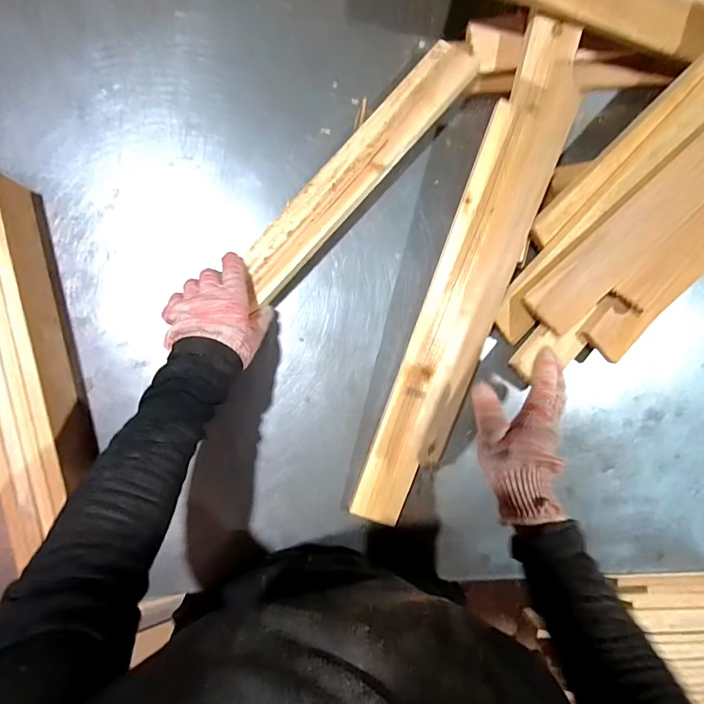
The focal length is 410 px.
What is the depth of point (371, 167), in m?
0.459
